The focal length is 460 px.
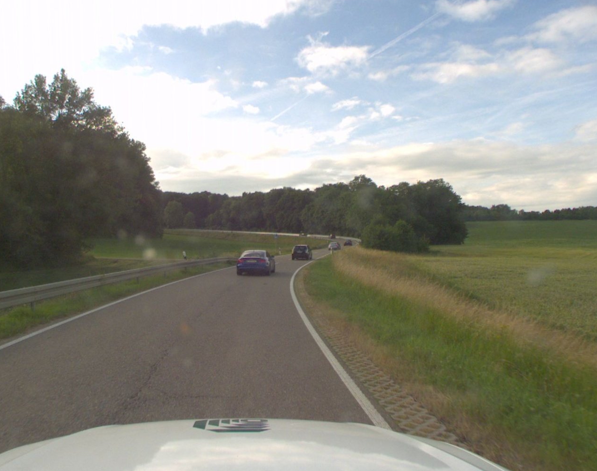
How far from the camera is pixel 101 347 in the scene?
20.8 ft

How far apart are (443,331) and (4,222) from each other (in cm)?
4330

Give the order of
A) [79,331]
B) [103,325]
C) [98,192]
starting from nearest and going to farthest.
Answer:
[79,331] → [103,325] → [98,192]

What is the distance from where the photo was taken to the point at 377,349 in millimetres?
6889

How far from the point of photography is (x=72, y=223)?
4010cm

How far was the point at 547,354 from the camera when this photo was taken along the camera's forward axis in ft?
20.6

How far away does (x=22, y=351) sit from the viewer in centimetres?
603

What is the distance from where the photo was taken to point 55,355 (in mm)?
5828

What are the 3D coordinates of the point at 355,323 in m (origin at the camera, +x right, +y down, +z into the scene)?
(1.06, 1.73, 9.31)

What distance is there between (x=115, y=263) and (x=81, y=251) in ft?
17.2

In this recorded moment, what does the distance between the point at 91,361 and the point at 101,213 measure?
38283 mm

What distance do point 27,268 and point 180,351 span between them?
40.1 meters

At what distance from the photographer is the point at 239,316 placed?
9.97 meters

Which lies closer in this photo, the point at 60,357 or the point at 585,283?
the point at 60,357

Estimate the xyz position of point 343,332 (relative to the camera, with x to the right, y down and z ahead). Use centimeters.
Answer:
(75, 174, 846)

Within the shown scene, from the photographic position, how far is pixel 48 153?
126 feet

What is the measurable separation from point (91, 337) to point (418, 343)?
521cm

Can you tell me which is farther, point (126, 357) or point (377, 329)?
point (377, 329)

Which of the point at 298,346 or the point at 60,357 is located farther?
the point at 298,346

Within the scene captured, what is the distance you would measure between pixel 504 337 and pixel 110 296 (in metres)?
10.1

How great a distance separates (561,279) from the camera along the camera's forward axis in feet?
133

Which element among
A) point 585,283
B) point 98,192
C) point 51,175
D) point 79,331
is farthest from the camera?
point 98,192

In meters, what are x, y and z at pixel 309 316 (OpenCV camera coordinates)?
(0.17, 1.80, 10.35)
